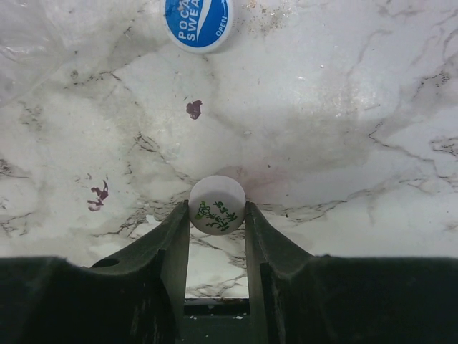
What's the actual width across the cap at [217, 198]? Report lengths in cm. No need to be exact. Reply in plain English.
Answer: That'd be about 3 centimetres.
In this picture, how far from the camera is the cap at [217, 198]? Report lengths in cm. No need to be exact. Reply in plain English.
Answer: Around 14 centimetres.
